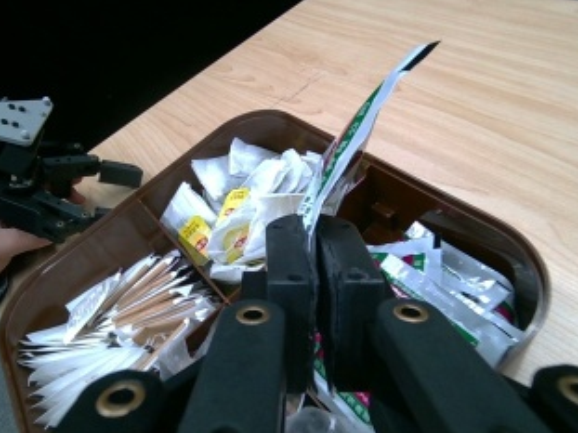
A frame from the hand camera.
lens-to-tray seen at <484, 236> distance:
0.219 metres
the spot at <56, 261> or the spot at <571, 21> nearer camera:
The spot at <56, 261>
the spot at <296, 368> camera range:
0.081 metres
distance from camera to the spot at <465, 225>:
0.227 metres
distance from camera to the spot at <65, 320>:
0.304 metres
the spot at <448, 339> z distance from camera:
0.065 metres
